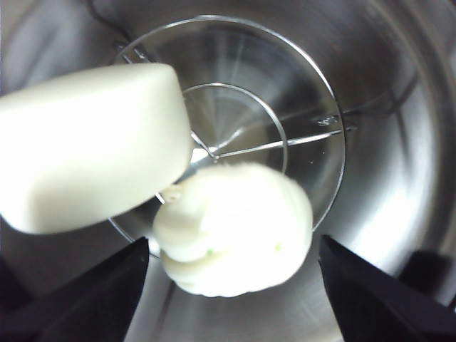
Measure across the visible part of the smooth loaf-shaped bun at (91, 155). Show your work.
Physical size ≈ 4.5 cm
Edge pixels: (73, 73), (106, 219)
Apparent size = √((106 - 73)² + (219 - 73)²) = 150 px
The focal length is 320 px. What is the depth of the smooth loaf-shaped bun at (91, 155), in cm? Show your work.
Depth = focal length · physical size / apparent size = 320 · 4.5 / 150 = 9.6 cm
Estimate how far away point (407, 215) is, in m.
0.13
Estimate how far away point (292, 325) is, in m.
0.16
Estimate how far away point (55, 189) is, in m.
0.09
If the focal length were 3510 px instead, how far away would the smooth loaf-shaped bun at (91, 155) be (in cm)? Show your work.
Depth = focal length · physical size / apparent size = 3510 · 4.5 / 150 = 105.3 cm
